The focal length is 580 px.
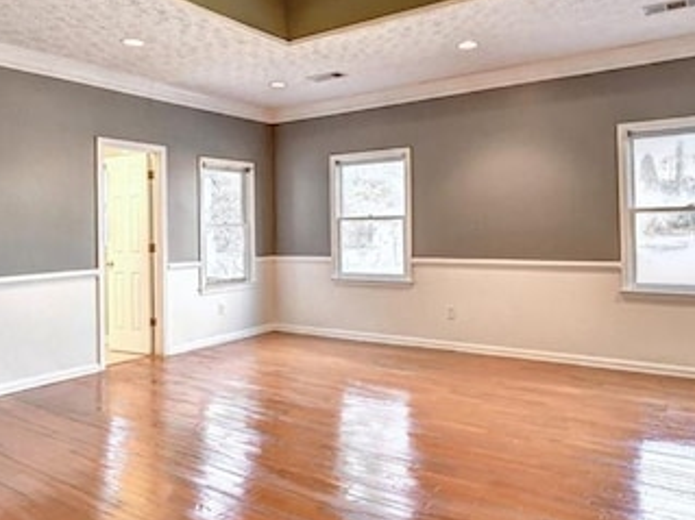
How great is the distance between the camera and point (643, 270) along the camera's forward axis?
4893 millimetres

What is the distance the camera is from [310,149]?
6809mm

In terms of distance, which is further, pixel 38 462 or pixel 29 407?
pixel 29 407

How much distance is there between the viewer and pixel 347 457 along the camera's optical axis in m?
3.26

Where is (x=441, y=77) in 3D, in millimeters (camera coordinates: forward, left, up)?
(5643, -934, 1842)

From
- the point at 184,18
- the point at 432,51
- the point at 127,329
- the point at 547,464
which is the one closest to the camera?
the point at 547,464

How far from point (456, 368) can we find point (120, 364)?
3.17 meters

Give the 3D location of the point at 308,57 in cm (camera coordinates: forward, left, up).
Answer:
(492, 34, 178)

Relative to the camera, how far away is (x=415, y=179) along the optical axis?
605 cm

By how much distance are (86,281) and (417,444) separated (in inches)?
135

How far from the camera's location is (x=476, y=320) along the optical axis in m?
5.77

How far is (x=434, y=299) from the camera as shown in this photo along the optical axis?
19.7 feet

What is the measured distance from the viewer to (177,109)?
5.93 meters

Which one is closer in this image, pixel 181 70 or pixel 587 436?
pixel 587 436

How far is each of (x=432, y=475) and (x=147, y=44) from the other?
3.73 m

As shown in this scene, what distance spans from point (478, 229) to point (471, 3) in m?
2.43

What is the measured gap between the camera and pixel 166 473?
309cm

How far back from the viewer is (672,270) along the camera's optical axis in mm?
4783

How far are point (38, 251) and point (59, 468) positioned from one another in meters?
2.34

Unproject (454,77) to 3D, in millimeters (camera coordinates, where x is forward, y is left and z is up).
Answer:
(5639, -1064, 1841)

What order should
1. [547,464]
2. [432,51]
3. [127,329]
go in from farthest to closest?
[127,329] > [432,51] > [547,464]

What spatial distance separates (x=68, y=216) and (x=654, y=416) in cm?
483

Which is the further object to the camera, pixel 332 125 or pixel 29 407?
pixel 332 125
